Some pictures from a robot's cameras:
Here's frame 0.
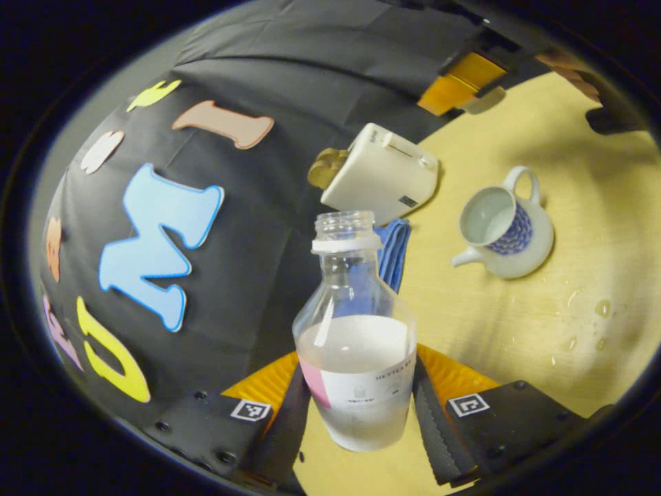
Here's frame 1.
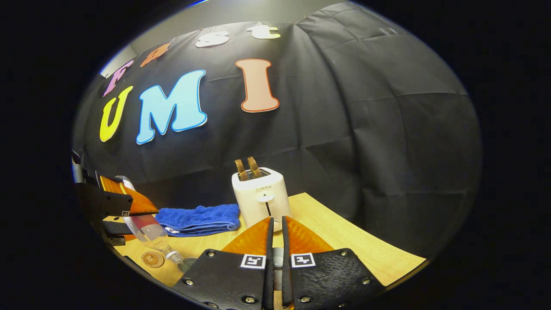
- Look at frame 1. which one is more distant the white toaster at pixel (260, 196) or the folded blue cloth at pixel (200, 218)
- The folded blue cloth
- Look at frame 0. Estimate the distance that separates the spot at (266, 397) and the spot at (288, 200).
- Approximately 44.6 cm
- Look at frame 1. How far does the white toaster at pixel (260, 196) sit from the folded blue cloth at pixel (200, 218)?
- Approximately 25.4 cm
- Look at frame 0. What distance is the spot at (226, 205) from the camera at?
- Approximately 43.7 cm
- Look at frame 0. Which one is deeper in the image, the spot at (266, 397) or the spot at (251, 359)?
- The spot at (251, 359)
